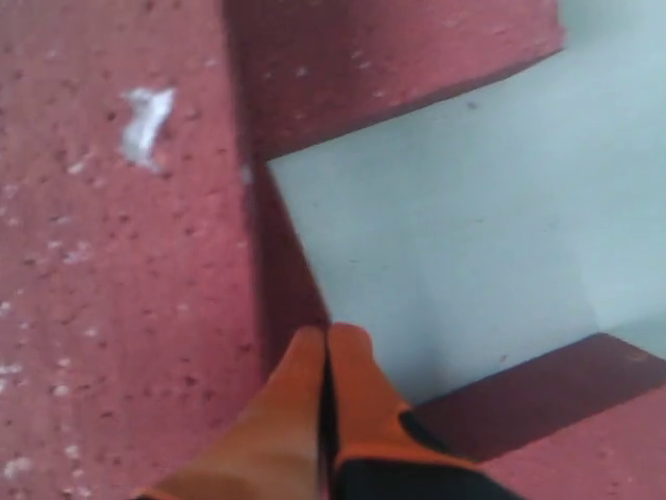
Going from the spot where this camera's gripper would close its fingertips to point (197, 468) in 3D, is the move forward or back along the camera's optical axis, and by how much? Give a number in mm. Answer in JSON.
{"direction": "back", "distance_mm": 56}

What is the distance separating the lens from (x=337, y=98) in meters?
0.161

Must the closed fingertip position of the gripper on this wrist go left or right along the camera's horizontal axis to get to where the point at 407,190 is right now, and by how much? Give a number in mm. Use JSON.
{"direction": "right", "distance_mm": 32}

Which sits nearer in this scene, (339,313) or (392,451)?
(392,451)

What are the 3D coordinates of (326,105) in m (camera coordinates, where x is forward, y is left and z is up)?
(0.161, 0.002, 0.038)

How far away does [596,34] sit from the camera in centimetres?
22.4

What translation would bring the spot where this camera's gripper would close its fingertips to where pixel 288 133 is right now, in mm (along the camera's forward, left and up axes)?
(40, 13, 61)

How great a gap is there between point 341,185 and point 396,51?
0.066m

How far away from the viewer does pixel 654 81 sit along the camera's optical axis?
0.226m

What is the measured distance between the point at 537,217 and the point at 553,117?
0.044 meters

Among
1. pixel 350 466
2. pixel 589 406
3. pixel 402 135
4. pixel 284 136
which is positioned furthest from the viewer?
pixel 402 135

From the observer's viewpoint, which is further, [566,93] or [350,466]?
[566,93]

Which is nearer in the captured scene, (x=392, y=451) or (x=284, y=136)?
(x=392, y=451)

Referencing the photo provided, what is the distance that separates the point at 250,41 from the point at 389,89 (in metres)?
0.046

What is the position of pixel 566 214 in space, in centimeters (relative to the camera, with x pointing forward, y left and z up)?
(22.5, -10.2, 0.6)

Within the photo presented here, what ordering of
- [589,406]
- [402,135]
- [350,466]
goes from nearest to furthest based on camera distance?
[350,466] < [589,406] < [402,135]

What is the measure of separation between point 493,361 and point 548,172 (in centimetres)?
8.6

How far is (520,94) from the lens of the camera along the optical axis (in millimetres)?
221

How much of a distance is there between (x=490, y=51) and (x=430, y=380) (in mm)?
135

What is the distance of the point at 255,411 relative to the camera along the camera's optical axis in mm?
80

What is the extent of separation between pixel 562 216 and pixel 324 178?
0.106 m

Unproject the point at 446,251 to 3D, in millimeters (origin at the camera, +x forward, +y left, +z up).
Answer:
(221, -49, -10)

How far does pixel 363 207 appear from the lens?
0.708 ft

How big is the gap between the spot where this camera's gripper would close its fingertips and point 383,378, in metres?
0.029

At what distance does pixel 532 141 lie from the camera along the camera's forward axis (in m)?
0.223

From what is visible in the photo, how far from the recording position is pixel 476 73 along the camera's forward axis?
16.6cm

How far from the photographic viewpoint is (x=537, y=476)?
0.574 ft
